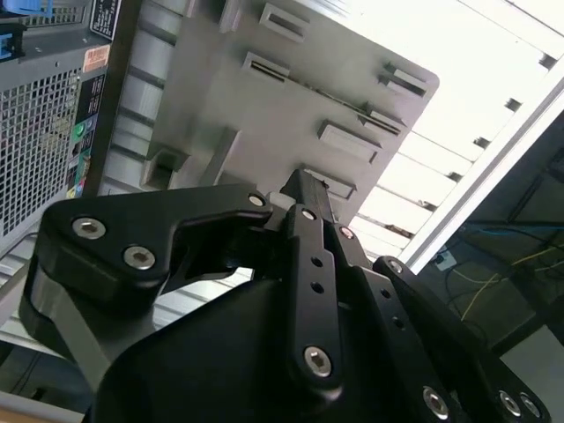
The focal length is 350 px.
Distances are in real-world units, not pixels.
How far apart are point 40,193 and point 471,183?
0.388 metres

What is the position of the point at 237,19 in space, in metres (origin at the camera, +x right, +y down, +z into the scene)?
(-0.034, -0.150, 0.275)

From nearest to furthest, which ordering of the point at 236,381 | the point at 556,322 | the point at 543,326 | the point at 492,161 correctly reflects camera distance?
1. the point at 236,381
2. the point at 492,161
3. the point at 556,322
4. the point at 543,326

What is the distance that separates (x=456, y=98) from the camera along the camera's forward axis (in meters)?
0.309

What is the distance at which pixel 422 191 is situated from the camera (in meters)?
0.358

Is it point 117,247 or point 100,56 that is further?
point 100,56

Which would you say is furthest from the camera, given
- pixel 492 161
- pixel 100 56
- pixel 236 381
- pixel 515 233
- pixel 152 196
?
pixel 515 233

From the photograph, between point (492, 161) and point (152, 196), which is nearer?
point (152, 196)

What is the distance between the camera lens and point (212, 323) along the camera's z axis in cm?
7.2

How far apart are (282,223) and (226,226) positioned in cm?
2.2

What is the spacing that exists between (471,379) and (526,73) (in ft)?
1.018

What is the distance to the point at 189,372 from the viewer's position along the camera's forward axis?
6.1cm

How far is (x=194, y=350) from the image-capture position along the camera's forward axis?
65 millimetres

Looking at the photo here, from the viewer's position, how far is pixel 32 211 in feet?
0.873

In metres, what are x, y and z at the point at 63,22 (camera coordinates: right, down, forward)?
(-0.145, -0.124, 0.230)

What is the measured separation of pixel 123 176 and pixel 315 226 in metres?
0.298

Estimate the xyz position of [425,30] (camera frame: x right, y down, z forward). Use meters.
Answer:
(0.118, -0.145, 0.281)

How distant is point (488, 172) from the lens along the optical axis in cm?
34.4

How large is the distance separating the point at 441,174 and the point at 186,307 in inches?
13.55

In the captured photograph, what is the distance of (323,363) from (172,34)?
30.0 cm

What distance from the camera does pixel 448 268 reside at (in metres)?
1.399

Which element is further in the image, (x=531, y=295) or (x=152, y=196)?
(x=531, y=295)

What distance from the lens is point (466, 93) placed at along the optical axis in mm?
307
